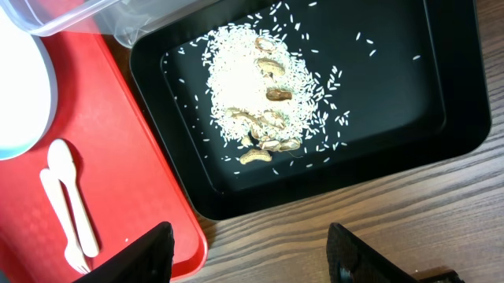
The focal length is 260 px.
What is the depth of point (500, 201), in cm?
25.8
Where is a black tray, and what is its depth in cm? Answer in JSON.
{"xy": [410, 94], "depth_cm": 23.7}
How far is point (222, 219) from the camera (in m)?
0.258
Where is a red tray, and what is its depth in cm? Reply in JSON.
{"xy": [134, 157], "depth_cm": 29.0}
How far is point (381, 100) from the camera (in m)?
0.242
